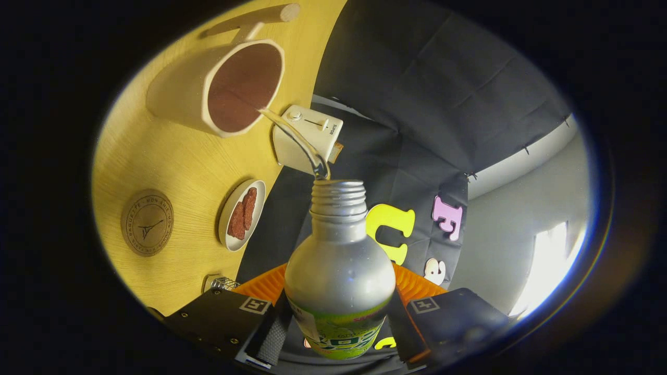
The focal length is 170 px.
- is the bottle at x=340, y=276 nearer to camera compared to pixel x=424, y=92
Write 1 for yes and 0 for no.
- 1
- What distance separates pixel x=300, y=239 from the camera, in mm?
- About 661 millimeters.
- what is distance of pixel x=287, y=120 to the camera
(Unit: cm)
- About 38.7 centimeters.
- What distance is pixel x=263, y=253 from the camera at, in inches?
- About 23.3 inches.
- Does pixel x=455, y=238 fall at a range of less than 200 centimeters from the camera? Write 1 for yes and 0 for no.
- 1
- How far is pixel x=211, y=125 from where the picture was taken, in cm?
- About 6.8 centimeters.
